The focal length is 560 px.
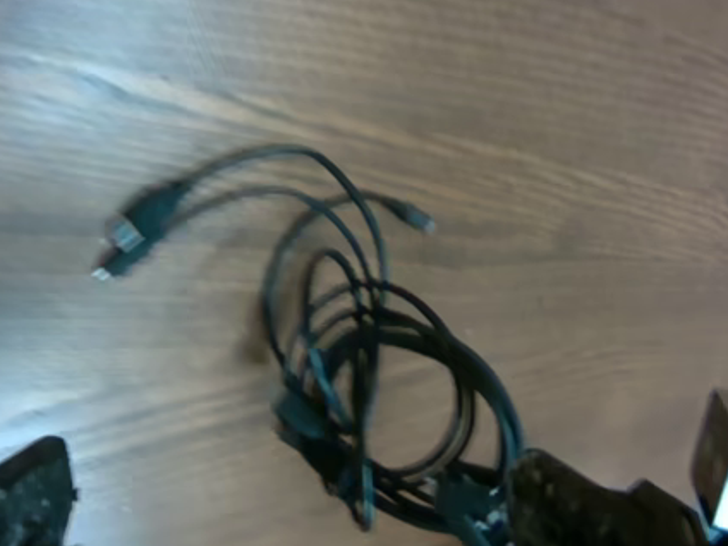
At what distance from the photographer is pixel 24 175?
238 millimetres

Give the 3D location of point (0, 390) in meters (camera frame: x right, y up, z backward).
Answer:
(-0.179, -0.058, -0.256)

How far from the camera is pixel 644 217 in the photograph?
21.72 inches

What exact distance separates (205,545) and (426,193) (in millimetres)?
276

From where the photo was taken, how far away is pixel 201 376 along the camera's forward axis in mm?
320

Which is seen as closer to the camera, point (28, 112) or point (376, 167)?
point (28, 112)

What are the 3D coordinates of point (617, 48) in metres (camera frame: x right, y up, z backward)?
(0.197, 0.176, -0.461)

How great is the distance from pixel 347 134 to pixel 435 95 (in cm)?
7.1

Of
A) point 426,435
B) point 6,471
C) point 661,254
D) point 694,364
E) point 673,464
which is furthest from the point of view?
point 673,464

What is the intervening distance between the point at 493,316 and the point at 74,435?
318mm

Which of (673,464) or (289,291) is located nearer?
(289,291)

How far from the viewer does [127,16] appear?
246 millimetres

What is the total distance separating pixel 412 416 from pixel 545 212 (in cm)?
19.3

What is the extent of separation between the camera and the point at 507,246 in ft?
1.471

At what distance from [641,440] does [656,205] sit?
289 mm

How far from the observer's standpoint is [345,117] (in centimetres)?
33.1

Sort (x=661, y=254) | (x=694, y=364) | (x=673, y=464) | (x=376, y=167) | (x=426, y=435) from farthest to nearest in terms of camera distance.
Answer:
(x=673, y=464), (x=694, y=364), (x=661, y=254), (x=426, y=435), (x=376, y=167)

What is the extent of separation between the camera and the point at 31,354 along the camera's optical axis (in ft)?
0.853

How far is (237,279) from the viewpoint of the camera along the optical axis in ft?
1.040

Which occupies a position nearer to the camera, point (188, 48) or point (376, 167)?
point (188, 48)

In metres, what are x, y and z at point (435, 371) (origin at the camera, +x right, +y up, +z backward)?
(0.054, -0.076, -0.440)

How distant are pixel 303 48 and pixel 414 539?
1.325 feet

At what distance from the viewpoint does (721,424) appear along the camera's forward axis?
22.5cm
